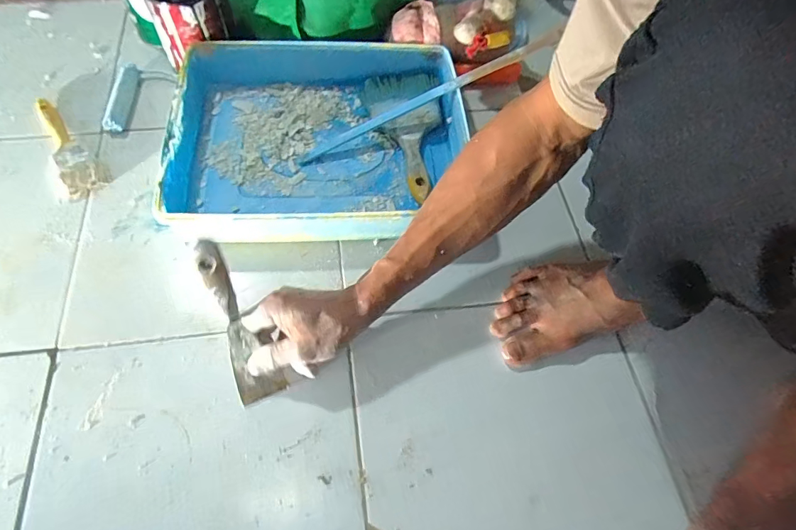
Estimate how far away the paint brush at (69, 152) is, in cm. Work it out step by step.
Opposite edges: (47, 99), (74, 200)
Real span parallel to the image plane ≈ 13.5 cm
Span in the image = √((74 - 47)² + (200 - 99)²) = 105 px
Focal length ≈ 430 px
Distance = focal length × real span / span in the image = 430 × 13.5 / 105 = 55.3 cm
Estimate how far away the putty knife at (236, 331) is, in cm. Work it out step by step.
Opposite edges: (209, 239), (263, 398)
Real span parallel to the image plane ≈ 16.1 cm
Span in the image = √((263 - 209)² + (398 - 239)²) = 168 px
Distance = focal length × real span / span in the image = 430 × 16.1 / 168 = 41.2 cm
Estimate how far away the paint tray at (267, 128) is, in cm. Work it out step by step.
Opposite edges: (162, 142), (465, 142)
Real span parallel to the image plane ≈ 38.2 cm
Span in the image = 465 - 162 = 303 px
Distance = focal length × real span / span in the image = 430 × 38.2 / 303 = 54.2 cm
